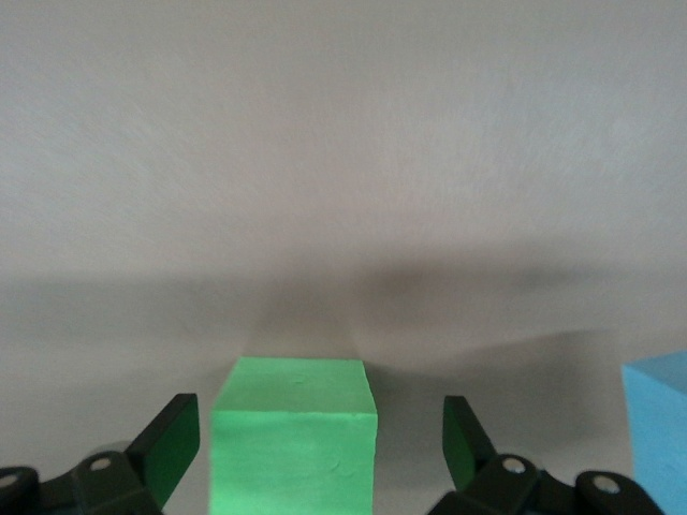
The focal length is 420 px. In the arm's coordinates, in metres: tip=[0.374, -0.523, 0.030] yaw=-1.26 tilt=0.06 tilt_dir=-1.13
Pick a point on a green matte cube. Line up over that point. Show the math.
Green matte cube: at (295, 440)
Spot straight below the gripper: (320, 419)
Offset right in the picture: about -0.008 m
Offset up in the picture: about 0.004 m
Picture right, in the arm's axes = (cos(yaw), sin(yaw)) = (cos(-1.26), sin(-1.26)) = (0.306, -0.952)
Picture up, in the arm's axes = (-sin(yaw), cos(yaw)) = (0.952, 0.306)
Move = offset right * picture right + offset up * picture up = -0.008 * (0.306, -0.952) + 0.004 * (0.952, 0.306) = (0.001, 0.009) m
New position = tip + move = (0.374, -0.523) + (0.001, 0.009) = (0.375, -0.514) m
Distance to move = sqrt(0.001^2 + 0.009^2) = 0.009 m
Lined up before the move (within 0.02 m)? 0.009 < 0.02, so yes
